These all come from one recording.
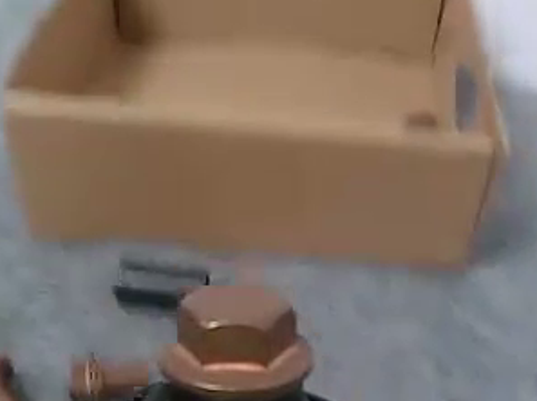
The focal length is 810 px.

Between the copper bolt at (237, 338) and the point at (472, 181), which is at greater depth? The point at (472, 181).
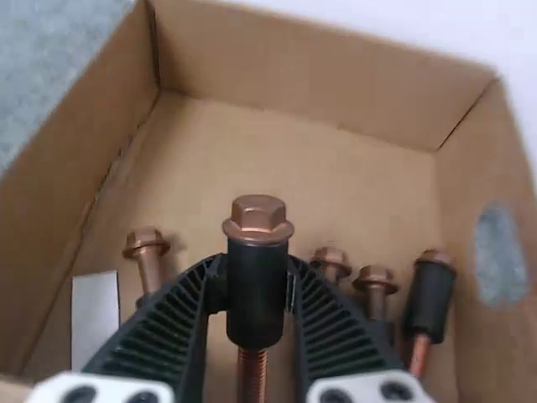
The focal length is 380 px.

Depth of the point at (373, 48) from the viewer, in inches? Roughly 7.9 in.
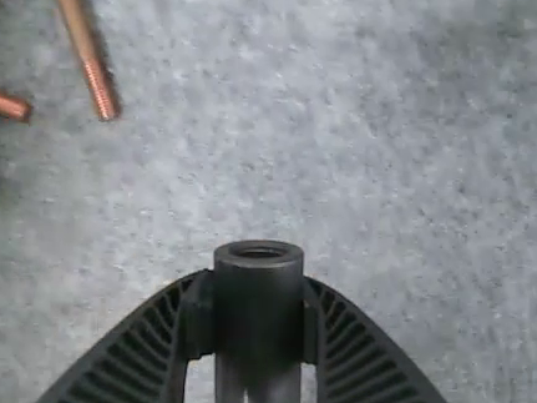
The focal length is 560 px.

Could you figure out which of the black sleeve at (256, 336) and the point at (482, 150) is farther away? The point at (482, 150) is the more distant one.
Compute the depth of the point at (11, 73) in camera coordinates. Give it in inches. 10.4 in or so.
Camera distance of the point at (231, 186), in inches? It's 10.1 in away.
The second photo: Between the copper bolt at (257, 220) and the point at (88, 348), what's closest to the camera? The copper bolt at (257, 220), I think.
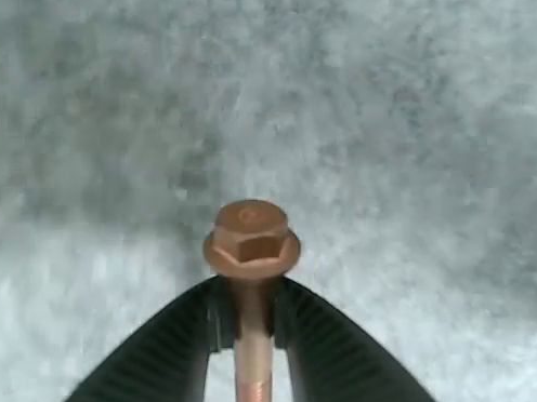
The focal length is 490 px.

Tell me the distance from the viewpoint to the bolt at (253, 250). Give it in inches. 4.1 in.
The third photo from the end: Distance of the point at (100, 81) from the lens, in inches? That's 6.5 in.
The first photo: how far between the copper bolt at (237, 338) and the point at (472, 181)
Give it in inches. They're about 8.6 in apart.
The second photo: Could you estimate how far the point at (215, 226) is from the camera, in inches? About 7.7 in from the camera.
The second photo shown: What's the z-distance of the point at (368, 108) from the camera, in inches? 9.1 in from the camera.
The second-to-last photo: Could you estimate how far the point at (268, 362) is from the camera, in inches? Approximately 4.6 in.
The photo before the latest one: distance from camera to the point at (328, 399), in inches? That's 3.7 in.
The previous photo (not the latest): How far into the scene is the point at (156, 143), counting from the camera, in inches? I'd say 10.2 in.
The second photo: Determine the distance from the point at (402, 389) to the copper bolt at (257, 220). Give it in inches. It's about 2.3 in.
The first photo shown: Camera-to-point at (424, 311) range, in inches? About 12.8 in from the camera.
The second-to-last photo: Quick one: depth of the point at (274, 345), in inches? 4.6 in or so.
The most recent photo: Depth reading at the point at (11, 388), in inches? 6.0 in, roughly.
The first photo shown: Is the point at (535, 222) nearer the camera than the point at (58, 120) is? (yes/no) no
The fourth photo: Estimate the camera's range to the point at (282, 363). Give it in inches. It's about 6.7 in away.
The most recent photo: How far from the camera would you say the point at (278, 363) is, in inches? About 6.7 in from the camera.
